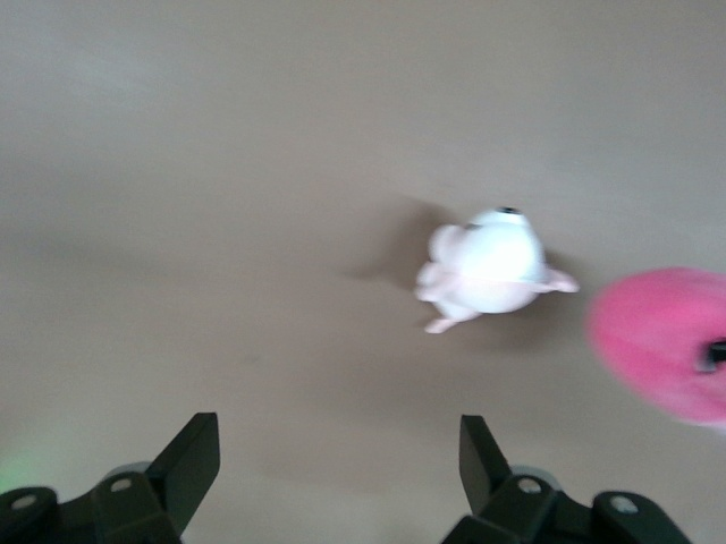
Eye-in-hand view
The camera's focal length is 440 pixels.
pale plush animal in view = Yes.
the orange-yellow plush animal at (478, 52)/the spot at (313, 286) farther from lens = No orange-yellow plush animal in this image.
